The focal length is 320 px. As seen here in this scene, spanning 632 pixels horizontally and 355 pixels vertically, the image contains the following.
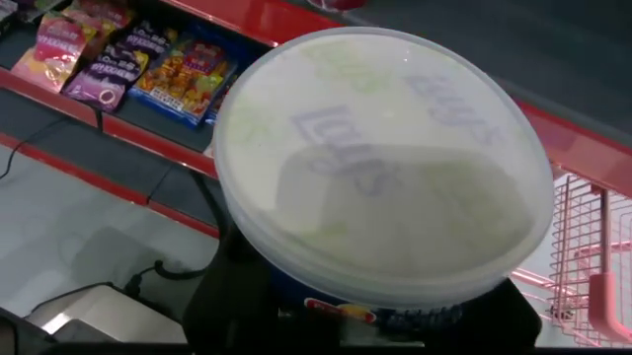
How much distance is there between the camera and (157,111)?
0.684 metres

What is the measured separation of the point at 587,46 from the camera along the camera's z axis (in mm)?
330

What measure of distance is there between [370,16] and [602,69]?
23.4 cm

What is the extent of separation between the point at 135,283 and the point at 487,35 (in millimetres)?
1096

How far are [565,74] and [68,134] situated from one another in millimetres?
1272

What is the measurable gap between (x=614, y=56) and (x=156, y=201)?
1.067m

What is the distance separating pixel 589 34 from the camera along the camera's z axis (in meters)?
0.342

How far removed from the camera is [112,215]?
3.498 feet

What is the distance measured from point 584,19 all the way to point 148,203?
3.530 feet

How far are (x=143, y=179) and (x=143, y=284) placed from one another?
1.062 feet

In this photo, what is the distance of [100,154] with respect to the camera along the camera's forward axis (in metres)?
1.045

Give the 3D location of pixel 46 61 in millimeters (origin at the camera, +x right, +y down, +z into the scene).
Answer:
(-560, -251, 686)

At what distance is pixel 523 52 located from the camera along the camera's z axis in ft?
1.002

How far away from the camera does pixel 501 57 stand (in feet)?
0.971

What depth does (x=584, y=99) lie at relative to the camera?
0.951ft

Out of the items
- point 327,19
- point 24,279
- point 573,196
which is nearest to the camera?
point 327,19

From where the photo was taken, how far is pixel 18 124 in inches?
41.03

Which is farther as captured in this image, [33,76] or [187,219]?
[187,219]

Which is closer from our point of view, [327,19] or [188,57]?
[327,19]

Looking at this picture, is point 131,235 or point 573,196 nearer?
point 573,196

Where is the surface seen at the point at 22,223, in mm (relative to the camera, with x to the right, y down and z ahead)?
(-916, 133, 1032)

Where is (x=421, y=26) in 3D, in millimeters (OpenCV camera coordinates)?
(97, -140, 296)

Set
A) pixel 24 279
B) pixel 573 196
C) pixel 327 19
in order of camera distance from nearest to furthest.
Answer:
pixel 327 19 < pixel 573 196 < pixel 24 279
